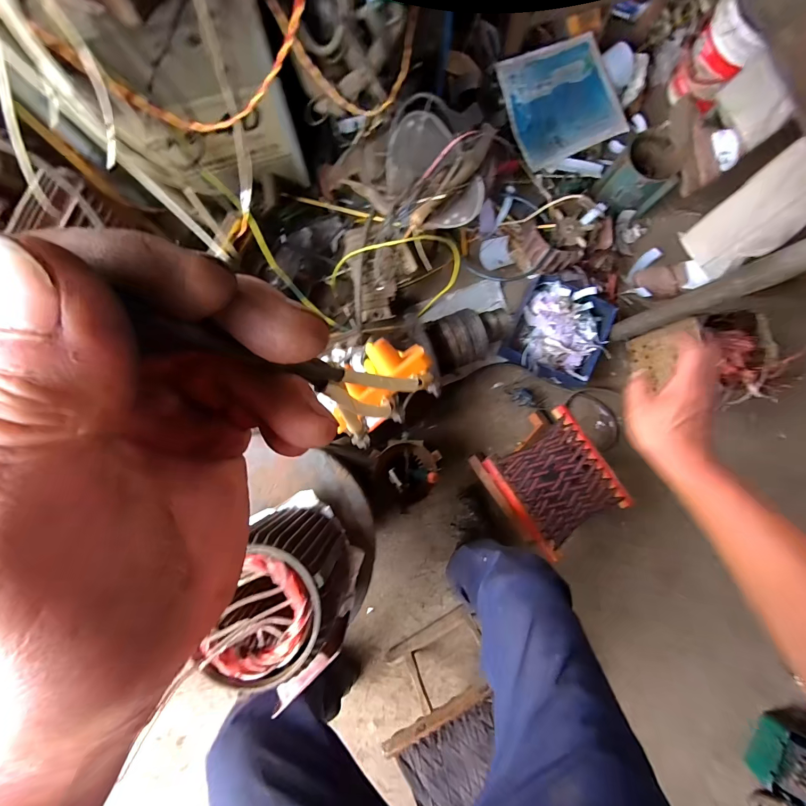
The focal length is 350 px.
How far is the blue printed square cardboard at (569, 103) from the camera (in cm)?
103.9
